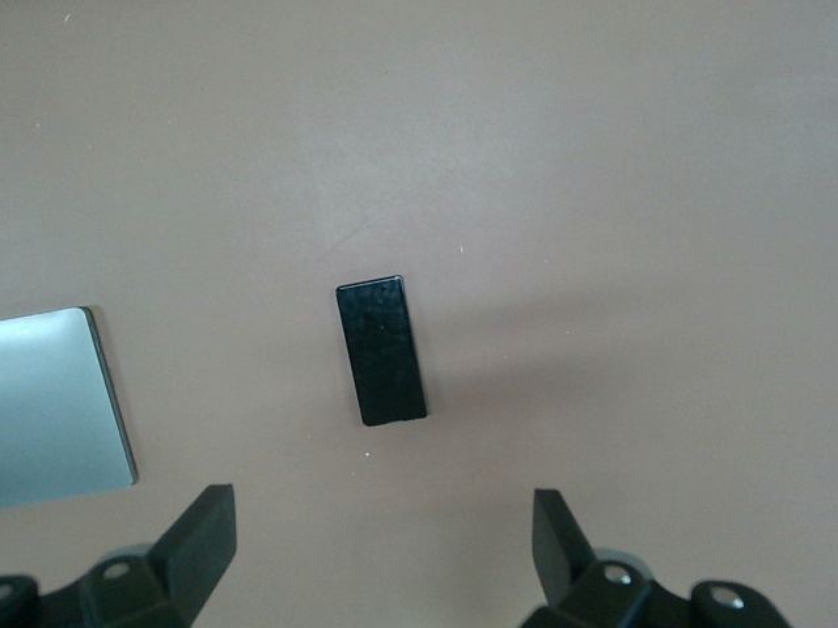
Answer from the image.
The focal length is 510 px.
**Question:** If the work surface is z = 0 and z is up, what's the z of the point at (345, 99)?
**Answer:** 0.000 m

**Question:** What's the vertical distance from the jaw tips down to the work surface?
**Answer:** 0.390 m

